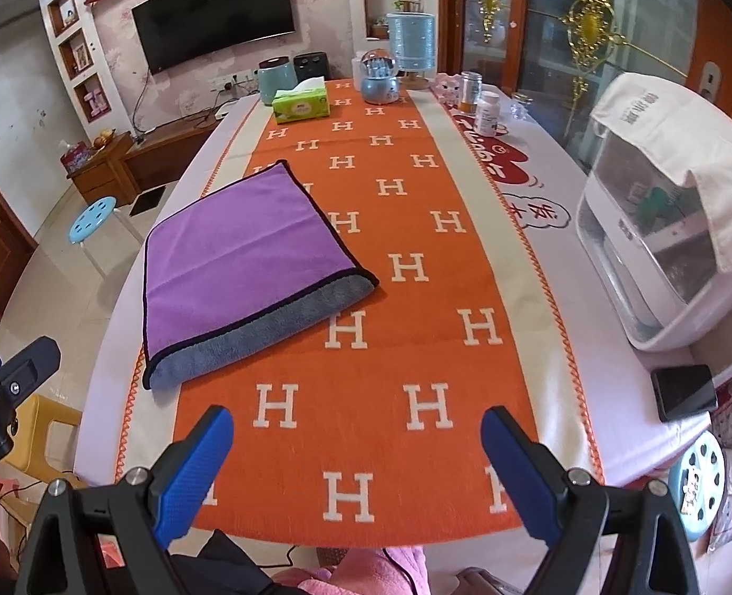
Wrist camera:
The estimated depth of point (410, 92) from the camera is 802mm.
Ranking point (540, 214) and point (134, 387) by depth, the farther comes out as point (540, 214).
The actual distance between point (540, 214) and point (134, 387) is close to 637mm.
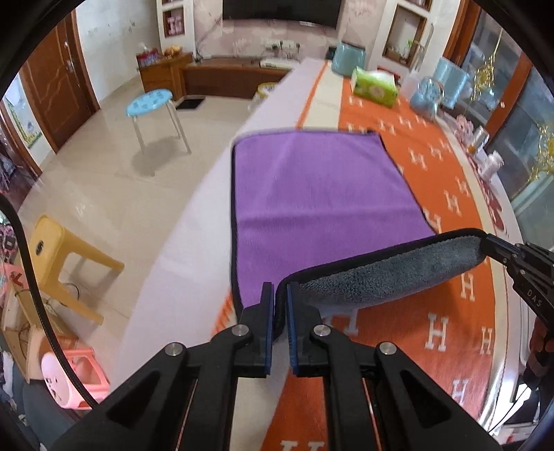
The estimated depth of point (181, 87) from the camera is 1681mm.
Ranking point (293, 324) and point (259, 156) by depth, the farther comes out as point (259, 156).
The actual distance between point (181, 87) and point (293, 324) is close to 2456mm.
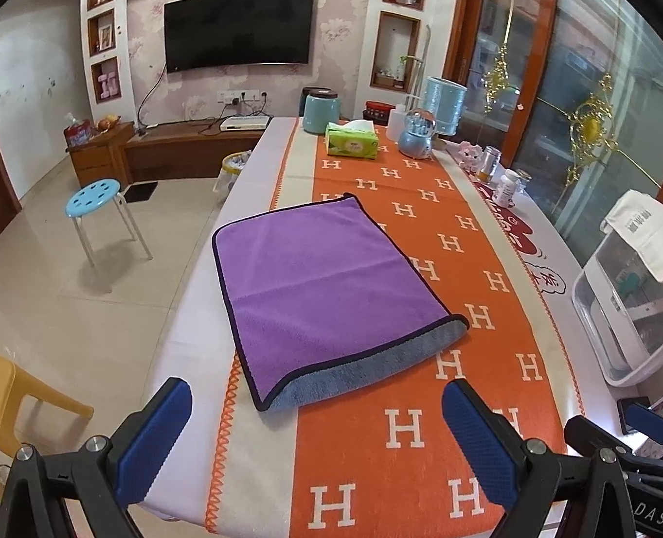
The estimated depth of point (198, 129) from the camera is 1933mm.
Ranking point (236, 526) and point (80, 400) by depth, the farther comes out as point (80, 400).
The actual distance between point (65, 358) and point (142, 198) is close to 1323mm.
